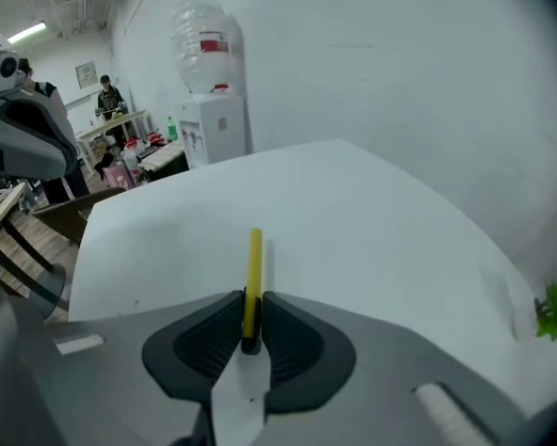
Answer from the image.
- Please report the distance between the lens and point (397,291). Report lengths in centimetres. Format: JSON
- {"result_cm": 14}
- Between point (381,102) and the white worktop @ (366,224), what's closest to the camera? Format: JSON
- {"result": "white worktop @ (366,224)"}
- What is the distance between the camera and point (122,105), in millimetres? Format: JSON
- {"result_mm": 1800}
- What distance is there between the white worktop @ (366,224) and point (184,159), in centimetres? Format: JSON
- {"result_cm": 118}
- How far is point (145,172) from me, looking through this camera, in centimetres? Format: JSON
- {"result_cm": 83}
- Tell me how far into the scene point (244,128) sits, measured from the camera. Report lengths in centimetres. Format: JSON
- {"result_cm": 84}
